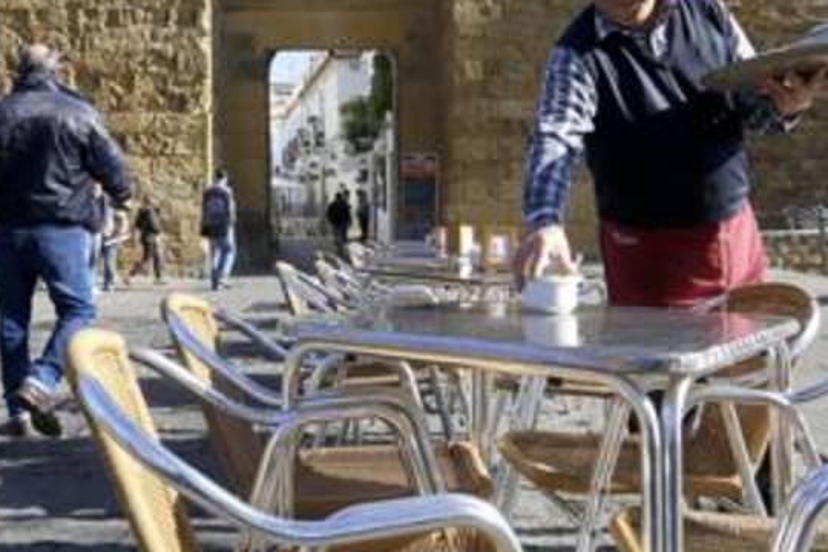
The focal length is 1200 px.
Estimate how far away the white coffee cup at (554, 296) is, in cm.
218.9
